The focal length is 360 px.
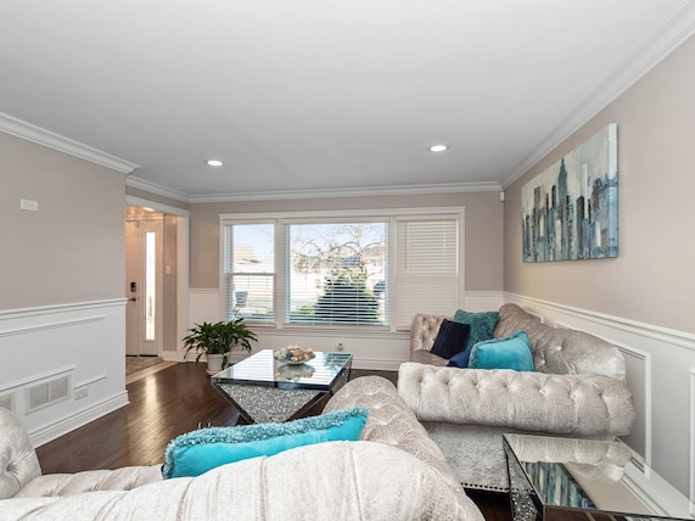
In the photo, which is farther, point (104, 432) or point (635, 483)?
point (104, 432)

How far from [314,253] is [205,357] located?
218cm

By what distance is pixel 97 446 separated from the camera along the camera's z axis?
8.98ft

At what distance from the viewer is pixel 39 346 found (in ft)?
9.26

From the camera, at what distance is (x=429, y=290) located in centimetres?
472

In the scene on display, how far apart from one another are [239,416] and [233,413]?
0.11 metres

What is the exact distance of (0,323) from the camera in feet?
8.34

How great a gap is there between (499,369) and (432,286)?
280 centimetres

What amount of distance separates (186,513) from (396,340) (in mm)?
4299

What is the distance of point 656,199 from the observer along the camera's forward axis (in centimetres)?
173

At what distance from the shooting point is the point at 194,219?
528cm

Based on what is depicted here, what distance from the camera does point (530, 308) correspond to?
3511 mm

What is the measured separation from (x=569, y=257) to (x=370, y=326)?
2740mm

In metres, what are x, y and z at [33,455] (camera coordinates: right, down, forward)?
(-1.25, 0.78, 1.42)

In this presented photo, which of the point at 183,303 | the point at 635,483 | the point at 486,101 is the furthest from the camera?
the point at 183,303

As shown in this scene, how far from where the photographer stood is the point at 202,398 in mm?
3716

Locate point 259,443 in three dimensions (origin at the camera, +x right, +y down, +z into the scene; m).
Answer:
(-0.23, 0.47, 0.93)

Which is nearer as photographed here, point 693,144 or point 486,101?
point 693,144

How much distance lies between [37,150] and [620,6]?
3.78 m

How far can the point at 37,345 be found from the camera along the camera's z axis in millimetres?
2801

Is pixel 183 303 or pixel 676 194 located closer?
pixel 676 194

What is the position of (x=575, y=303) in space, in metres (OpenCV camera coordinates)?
(1.61, 0.31, 2.58)

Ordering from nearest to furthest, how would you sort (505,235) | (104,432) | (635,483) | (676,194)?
(635,483) < (676,194) < (104,432) < (505,235)
